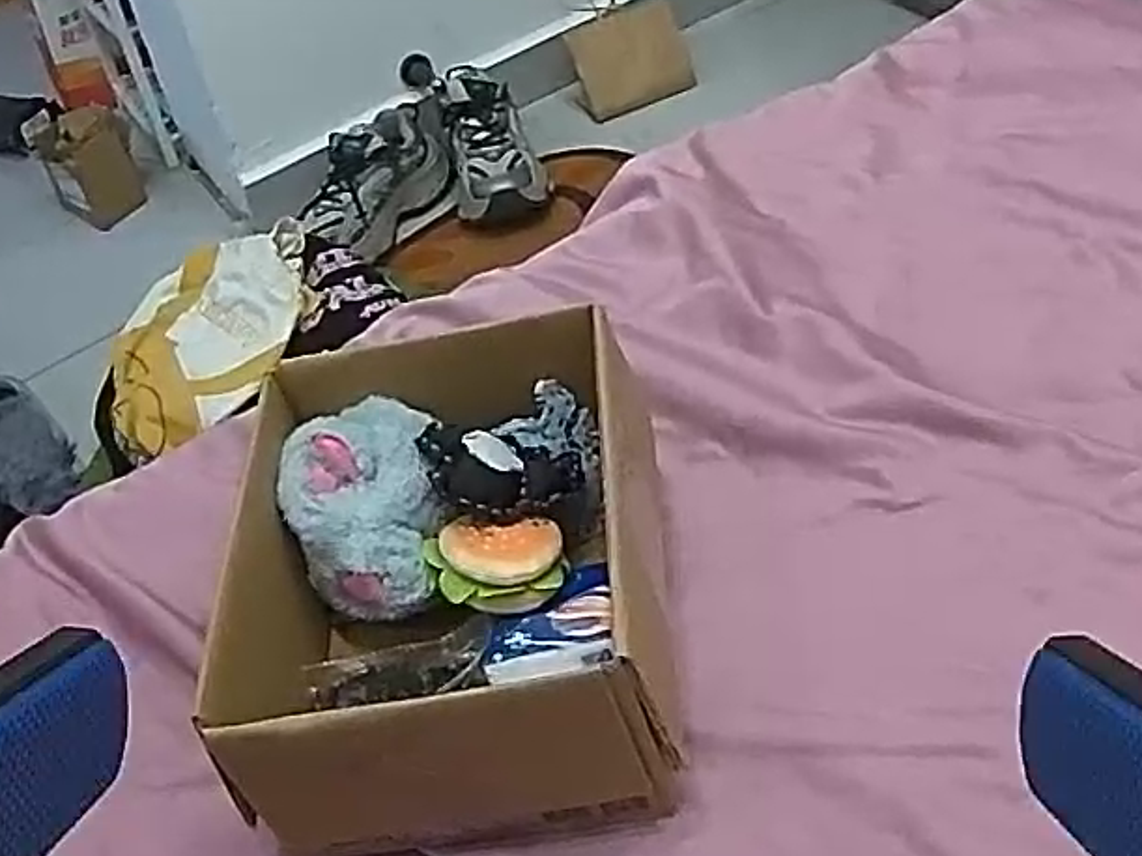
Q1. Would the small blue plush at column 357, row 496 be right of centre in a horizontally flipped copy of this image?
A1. Yes

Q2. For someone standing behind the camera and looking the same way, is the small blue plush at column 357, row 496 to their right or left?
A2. Left

